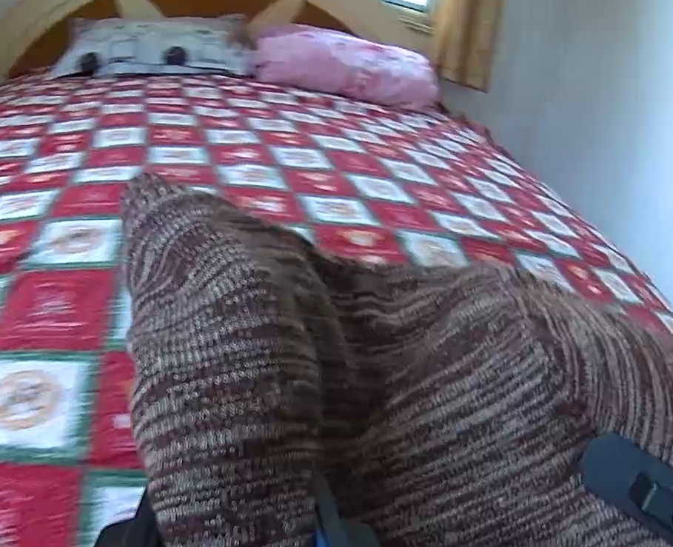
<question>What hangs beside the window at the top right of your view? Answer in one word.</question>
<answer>Curtain</answer>
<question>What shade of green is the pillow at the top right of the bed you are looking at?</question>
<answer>It's pink, not green.</answer>
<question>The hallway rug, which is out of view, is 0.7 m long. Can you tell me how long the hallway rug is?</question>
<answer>0.7 m</answer>
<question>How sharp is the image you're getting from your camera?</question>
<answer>It is somewhat soft and blurry, especially towards the far end of the scene.</answer>
<question>How far from the camera would you say the spot at column 230, row 198 is? Report lengths in cm.</question>
<answer>approximately 51.5 centimetres</answer>
<question>Are the camera and the spot at column 59, row 492 more than 10 centimetres apart? Answer yes or no.</question>
<answer>yes</answer>
